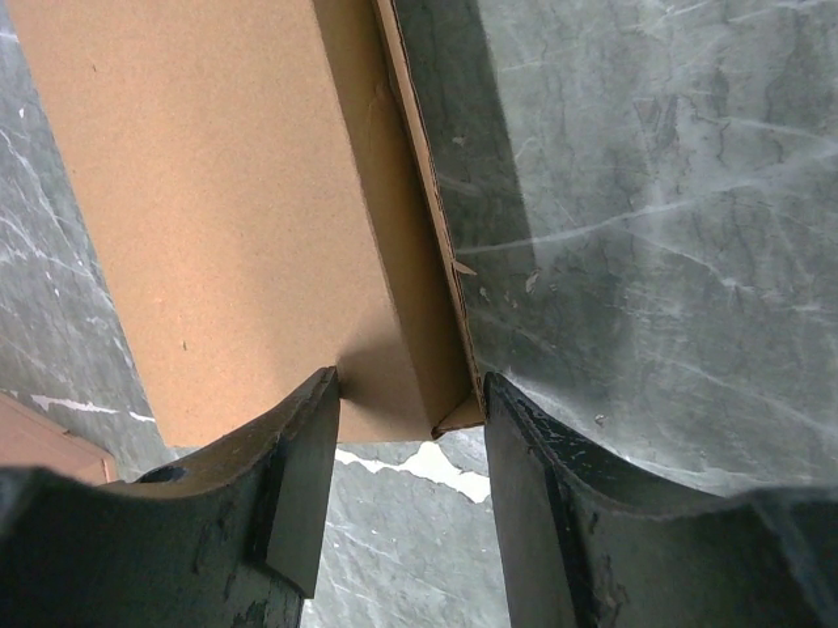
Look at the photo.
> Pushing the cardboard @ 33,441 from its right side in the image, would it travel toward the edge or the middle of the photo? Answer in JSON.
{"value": "the edge"}
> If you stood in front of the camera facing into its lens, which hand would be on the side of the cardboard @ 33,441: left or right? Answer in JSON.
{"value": "right"}
